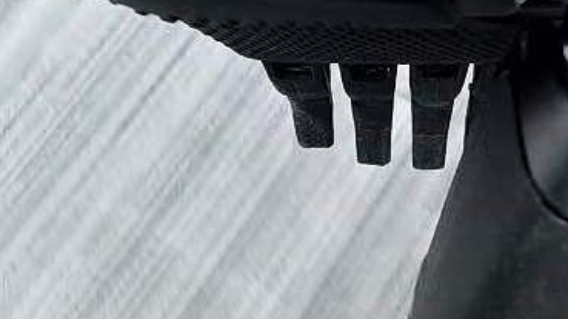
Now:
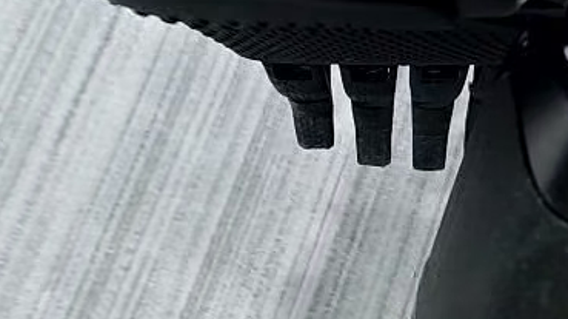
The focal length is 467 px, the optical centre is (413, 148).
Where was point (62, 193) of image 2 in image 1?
[118, 180]
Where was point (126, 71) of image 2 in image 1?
[196, 90]
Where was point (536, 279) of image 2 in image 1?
on the gripper
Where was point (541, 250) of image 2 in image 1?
on the gripper
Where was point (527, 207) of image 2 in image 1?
on the gripper
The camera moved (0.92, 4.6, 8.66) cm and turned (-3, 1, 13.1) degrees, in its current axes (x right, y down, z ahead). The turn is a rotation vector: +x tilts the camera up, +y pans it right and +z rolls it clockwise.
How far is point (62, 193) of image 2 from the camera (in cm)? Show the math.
In image 1: (118, 180)
Lens distortion: small
Corrected for the turn = (118, 180) rotated by (3, -1, -13.1) degrees = (121, 223)
Parallax in x = 121 − 62 = 59 px
Pixels from centre = 121 − 413 = -292 px
Depth = (focal length × move right − pixels from centre × move ahead) / parallax = (467 × 0.92 − (-292) × 8.66) / 59 = (429.64 − (-2528.72)) / 59 = 2958.36 / 59 = 50.1 cm
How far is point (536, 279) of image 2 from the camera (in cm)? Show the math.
In image 1: it moves with the camera, so can't triangulate
Depth ≈ 6.2 cm
